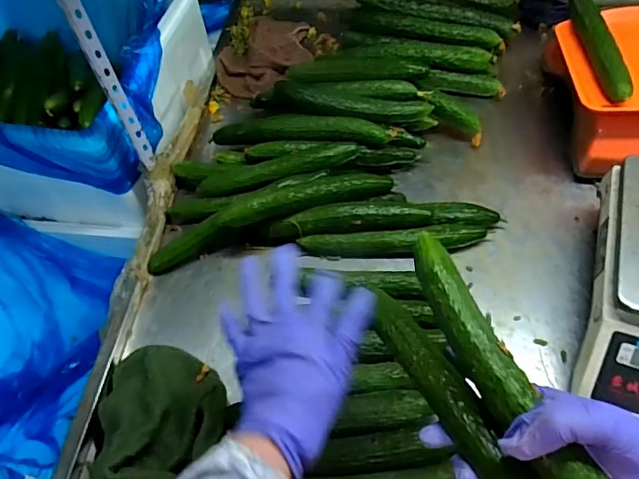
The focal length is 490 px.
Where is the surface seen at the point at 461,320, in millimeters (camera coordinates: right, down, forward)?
(100, 57, 342)

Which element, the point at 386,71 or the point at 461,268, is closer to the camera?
the point at 461,268

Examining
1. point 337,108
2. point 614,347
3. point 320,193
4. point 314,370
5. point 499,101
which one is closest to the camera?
point 314,370

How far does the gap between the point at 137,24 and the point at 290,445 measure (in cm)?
79.4

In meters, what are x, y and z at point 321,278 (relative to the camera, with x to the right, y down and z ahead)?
(0.002, 0.038, 0.477)

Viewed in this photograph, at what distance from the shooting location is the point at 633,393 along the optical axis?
0.491 meters

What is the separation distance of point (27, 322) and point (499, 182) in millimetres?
848

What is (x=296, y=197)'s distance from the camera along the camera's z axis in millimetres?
638

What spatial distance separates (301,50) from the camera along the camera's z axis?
0.923 meters

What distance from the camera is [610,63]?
642 millimetres

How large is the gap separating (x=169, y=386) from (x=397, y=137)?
0.448 m

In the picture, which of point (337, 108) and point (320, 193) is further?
point (337, 108)

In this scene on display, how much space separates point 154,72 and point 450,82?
1.572 feet

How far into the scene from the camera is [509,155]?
2.516 feet

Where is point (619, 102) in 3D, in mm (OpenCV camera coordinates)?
(386, -177, 626)

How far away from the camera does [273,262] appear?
46.2 cm

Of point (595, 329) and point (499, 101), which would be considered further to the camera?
point (499, 101)

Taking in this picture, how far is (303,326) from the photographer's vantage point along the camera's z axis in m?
0.409

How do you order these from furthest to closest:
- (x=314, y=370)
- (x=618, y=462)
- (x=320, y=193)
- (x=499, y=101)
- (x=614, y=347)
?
(x=499, y=101) > (x=320, y=193) > (x=614, y=347) > (x=314, y=370) > (x=618, y=462)

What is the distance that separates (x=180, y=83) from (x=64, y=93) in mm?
192

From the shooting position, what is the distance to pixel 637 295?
1.572 ft

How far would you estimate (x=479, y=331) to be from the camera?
0.336m

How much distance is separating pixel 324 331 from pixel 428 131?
498 mm
